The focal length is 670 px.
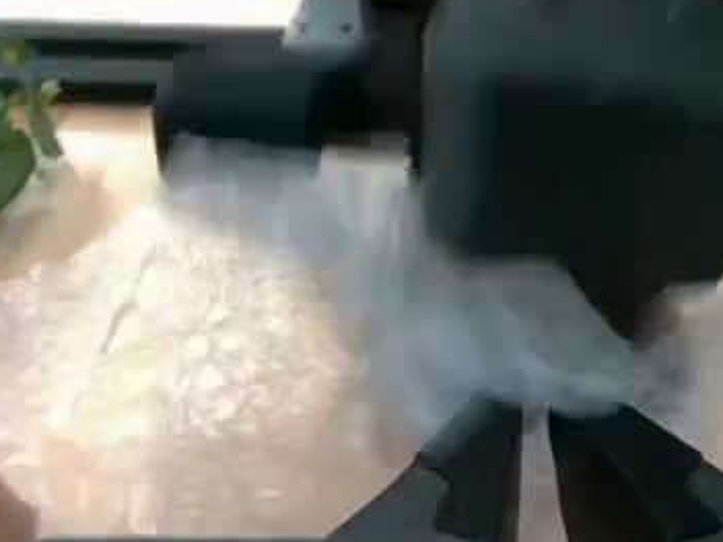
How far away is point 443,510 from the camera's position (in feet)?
0.201

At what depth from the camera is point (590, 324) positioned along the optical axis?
3.91 inches

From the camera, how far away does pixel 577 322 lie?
0.326ft

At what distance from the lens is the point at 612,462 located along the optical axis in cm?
6.9

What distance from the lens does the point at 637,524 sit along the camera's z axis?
6.2 cm

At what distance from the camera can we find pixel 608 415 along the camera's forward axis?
3.27 inches

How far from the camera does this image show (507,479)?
7.0cm

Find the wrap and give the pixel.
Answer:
(470,349)

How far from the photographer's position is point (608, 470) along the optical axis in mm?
70
